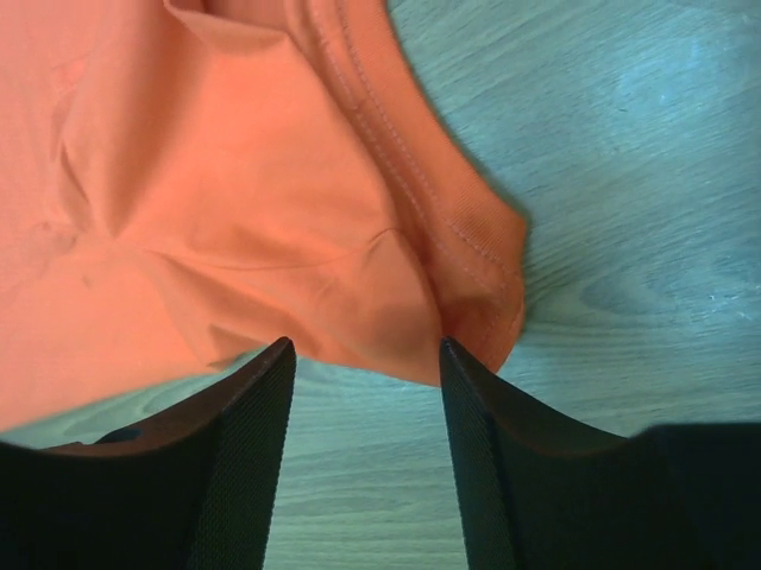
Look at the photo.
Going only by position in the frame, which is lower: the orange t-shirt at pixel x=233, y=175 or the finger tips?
the finger tips

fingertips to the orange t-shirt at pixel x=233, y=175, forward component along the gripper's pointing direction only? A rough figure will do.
9 cm

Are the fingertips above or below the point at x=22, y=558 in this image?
above

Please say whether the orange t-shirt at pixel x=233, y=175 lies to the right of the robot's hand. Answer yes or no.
no

